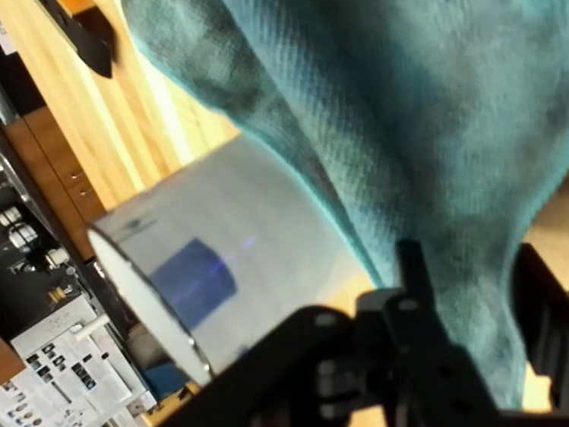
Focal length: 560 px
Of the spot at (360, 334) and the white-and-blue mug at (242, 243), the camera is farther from the white-and-blue mug at (242, 243).
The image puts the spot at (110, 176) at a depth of 60.3 centimeters.
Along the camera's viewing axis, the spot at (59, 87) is 55.3 centimeters out.
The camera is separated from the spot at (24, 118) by 255.7 centimeters.
